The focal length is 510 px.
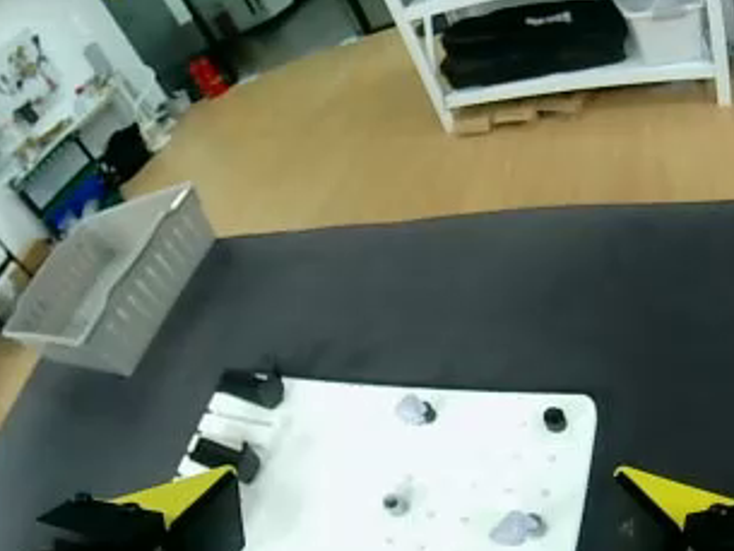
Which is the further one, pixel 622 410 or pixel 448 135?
pixel 448 135

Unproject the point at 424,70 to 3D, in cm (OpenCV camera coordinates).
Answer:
(21.4, -83.5, 195.2)

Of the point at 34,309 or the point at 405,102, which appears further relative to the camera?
the point at 405,102

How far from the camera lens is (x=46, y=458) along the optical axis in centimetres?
49.8

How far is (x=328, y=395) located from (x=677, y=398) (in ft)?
0.755

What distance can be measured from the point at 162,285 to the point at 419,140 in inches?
70.20

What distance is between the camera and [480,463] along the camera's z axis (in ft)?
0.871

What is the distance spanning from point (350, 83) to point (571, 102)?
169.7 centimetres

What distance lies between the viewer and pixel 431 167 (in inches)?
78.10

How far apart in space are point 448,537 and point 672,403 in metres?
0.143

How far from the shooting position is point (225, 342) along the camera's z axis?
47.1cm

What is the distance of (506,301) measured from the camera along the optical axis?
0.344 metres

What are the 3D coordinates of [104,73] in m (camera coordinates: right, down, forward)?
(-2.644, -1.979, 4.277)

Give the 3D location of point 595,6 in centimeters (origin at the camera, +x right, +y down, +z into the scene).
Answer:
(84.0, -106.7, 163.4)

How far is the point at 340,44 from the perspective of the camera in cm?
397.2

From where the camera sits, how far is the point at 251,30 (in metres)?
4.164

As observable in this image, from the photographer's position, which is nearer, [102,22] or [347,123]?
[347,123]

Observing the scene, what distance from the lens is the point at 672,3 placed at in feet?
4.542

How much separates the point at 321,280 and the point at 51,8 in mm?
5173

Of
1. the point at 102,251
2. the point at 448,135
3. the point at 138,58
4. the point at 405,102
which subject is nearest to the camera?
the point at 102,251

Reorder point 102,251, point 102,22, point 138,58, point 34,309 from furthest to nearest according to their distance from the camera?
point 138,58
point 102,22
point 102,251
point 34,309

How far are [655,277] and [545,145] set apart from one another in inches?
63.13

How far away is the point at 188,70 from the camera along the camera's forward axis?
4.648m
